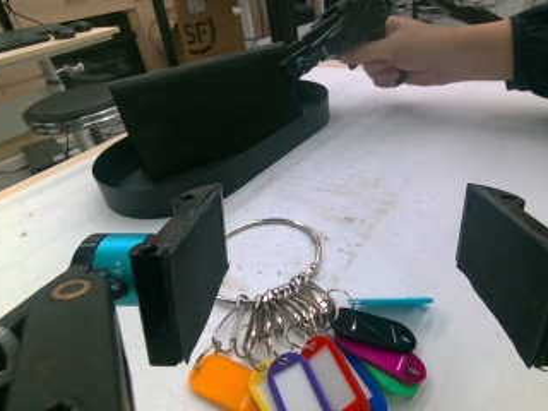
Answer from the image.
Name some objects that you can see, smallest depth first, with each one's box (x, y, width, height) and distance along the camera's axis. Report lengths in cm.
colorful plastic key tag: [301, 334, 69, 77], 17.3 cm
colorful plastic key tag: [356, 360, 64, 37], 17.5 cm
colorful plastic key tag: [267, 353, 64, 58], 17.6 cm
colorful plastic key tag: [248, 358, 29, 53], 17.7 cm
colorful plastic key tag: [336, 334, 90, 50], 18.1 cm
colorful plastic key tag: [188, 353, 71, 58], 18.7 cm
colorful plastic key tag: [331, 308, 85, 45], 19.3 cm
colorful plastic key tag: [348, 296, 85, 11], 20.9 cm
metal key ring: [216, 217, 106, 88], 24.5 cm
black oval tray: [92, 80, 237, 139], 39.0 cm
black rectangular case: [110, 43, 193, 135], 39.4 cm
black round stool: [22, 82, 98, 69], 101.8 cm
cardboard box: [175, 0, 70, 62], 245.8 cm

